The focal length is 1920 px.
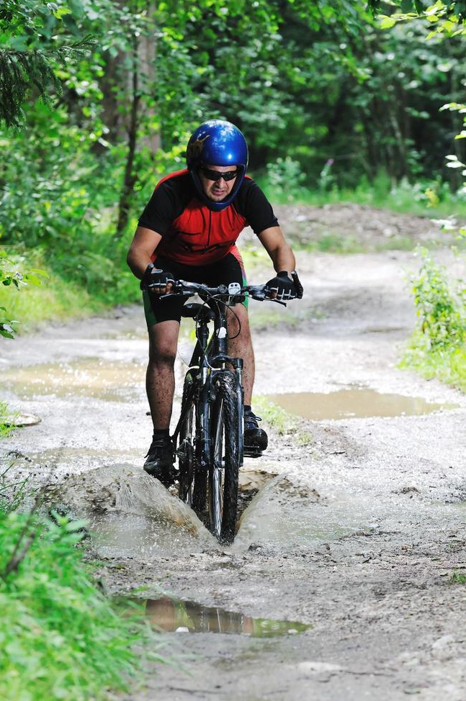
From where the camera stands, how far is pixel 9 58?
452 inches

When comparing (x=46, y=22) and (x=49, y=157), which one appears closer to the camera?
(x=46, y=22)

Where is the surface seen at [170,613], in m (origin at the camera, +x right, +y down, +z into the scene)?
(-0.25, 1.06, 7.74)

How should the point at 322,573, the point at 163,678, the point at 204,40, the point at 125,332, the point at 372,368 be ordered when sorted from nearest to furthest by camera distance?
1. the point at 163,678
2. the point at 322,573
3. the point at 372,368
4. the point at 125,332
5. the point at 204,40

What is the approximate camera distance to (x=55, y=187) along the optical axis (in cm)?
2620

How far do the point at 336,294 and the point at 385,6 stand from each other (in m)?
17.1

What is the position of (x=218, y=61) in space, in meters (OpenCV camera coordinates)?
(-0.22, -4.51, 29.91)

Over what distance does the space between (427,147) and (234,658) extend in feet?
190

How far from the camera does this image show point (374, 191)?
5091 cm

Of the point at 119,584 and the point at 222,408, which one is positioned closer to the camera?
the point at 119,584

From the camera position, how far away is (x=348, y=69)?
2887 cm

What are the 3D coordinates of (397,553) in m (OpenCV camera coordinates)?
(0.83, 1.02, 9.59)

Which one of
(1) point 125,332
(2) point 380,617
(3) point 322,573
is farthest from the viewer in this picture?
(1) point 125,332

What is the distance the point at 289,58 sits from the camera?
31062mm

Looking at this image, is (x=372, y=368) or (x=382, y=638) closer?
(x=382, y=638)

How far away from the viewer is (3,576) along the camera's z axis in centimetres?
612

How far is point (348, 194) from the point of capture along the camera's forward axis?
49.7m

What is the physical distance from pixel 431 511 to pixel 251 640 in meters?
4.38

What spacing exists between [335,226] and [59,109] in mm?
12696

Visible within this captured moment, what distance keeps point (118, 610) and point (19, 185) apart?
756 inches

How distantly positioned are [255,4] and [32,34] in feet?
50.5

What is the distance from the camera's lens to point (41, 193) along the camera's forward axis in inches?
1021

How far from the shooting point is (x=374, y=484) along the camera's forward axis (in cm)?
1249
